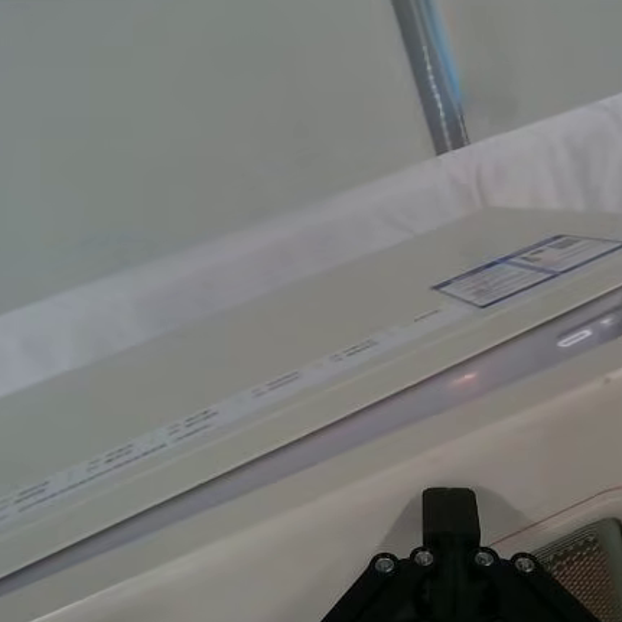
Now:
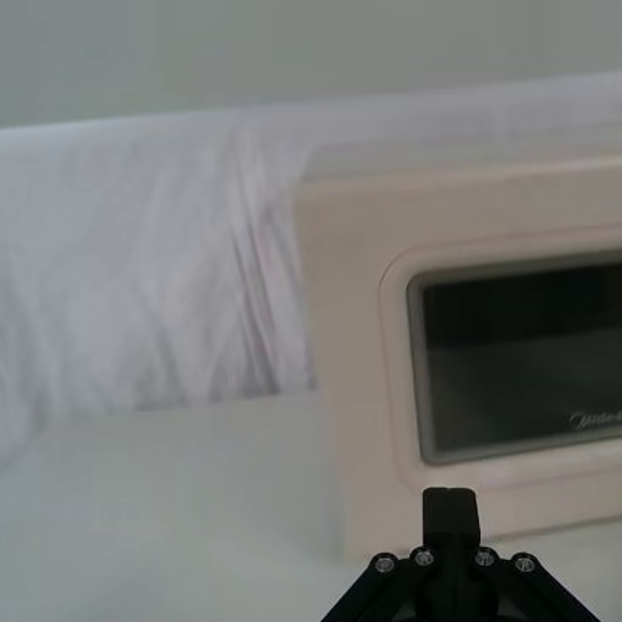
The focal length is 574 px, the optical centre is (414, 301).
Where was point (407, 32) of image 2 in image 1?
[144, 172]
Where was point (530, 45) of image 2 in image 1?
[293, 151]
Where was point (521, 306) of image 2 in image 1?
out of view
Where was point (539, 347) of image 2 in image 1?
out of view
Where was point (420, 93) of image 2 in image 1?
[139, 270]
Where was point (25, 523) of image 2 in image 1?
out of view
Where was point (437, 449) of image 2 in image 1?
out of view
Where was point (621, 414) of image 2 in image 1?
out of view
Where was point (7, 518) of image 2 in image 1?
out of view
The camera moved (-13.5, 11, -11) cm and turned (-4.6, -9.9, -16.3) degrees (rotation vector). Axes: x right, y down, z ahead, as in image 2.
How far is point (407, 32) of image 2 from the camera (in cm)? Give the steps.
Same point in image 1: (144, 172)
Lens distortion: small
Without the rotation = (144, 172) rotated by (4.6, 9.9, 16.3) degrees = (301, 77)
Parallax in x = 301 - 407 = -106 px
Pixels from centre = 301 - 414 = -113 px
Depth = (focal length * move right - pixels from centre * move ahead) / parallax = (574 * (-13.5) - (-113) * (-11)) / (-106) = (-7749 - 1243) / (-106) = -8992 / (-106) = 84.8 cm
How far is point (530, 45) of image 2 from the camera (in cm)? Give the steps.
Same point in image 1: (293, 151)
Lens distortion: small
Without the rotation = (293, 151) rotated by (4.6, 9.9, 16.3) degrees = (445, 89)
Parallax in x = 445 - 530 = -85 px
Pixels from centre = 445 - 414 = 31 px
Depth = (focal length * move right - pixels from centre * move ahead) / parallax = (574 * (-13.5) - 31 * (-11)) / (-85) = (-7749 - (-341)) / (-85) = -7408 / (-85) = 87.2 cm
